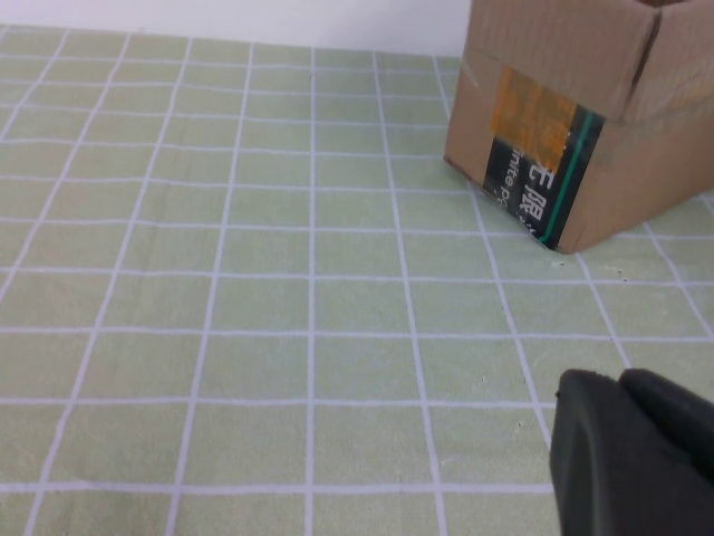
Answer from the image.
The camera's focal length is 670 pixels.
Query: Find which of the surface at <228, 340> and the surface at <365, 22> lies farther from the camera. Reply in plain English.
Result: Of the surface at <228, 340> and the surface at <365, 22>, the one sitting further away is the surface at <365, 22>.
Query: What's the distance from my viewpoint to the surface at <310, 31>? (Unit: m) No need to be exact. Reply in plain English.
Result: The distance from the camera to the surface at <310, 31> comes out to 0.60 meters.
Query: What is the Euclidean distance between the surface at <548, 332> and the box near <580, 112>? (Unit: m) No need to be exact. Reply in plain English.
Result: A string stretched from the surface at <548, 332> to the box near <580, 112> would measure 0.11 meters.
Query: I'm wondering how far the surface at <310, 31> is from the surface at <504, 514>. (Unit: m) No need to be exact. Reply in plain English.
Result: The actual distance between the surface at <504, 514> and the surface at <310, 31> is close to 0.46 meters.
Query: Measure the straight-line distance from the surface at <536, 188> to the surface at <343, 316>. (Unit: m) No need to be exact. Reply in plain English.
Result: A straight line from the surface at <536, 188> to the surface at <343, 316> would be 0.14 meters long.
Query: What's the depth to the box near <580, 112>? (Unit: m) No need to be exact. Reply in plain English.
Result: Looking through the camera, the box near <580, 112> is about 0.35 meters away.
